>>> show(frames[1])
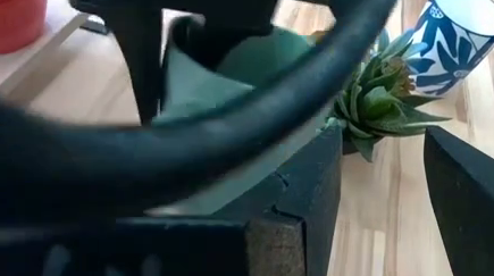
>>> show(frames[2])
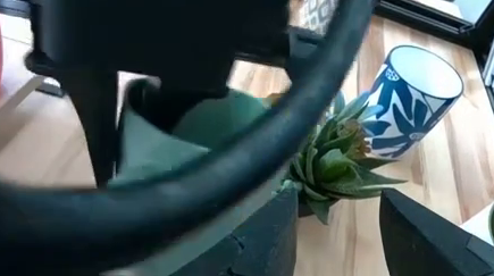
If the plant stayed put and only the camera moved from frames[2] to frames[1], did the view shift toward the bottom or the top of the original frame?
the bottom
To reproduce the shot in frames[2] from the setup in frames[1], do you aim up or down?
up
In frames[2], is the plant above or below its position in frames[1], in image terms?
below
